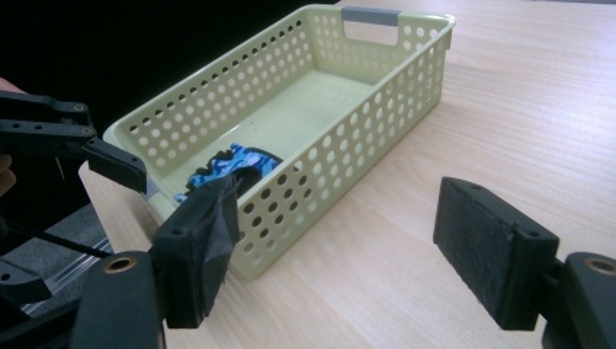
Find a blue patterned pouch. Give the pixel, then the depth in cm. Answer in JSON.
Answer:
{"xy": [233, 166], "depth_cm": 31.6}

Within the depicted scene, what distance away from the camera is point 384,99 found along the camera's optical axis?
0.843 feet

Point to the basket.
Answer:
(305, 137)

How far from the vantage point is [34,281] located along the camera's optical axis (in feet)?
0.44

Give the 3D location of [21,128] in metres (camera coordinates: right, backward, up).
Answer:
(-0.162, -0.177, 0.026)

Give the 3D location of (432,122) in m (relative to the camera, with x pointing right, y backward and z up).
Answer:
(0.125, -0.316, 0.052)

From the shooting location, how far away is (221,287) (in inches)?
9.90

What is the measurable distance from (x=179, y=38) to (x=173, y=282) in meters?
1.05

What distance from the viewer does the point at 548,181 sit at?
240mm

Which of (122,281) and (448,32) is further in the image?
(448,32)

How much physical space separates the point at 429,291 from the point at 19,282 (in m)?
0.22

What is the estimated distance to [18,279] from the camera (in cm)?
13.3

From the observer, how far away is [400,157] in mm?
296

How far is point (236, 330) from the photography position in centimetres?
22.4

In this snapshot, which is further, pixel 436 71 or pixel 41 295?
pixel 436 71

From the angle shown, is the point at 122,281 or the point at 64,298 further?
the point at 64,298

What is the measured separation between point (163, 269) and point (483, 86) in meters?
0.36

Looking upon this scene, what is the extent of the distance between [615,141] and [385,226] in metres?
0.19

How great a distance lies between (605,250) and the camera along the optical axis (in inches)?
7.80
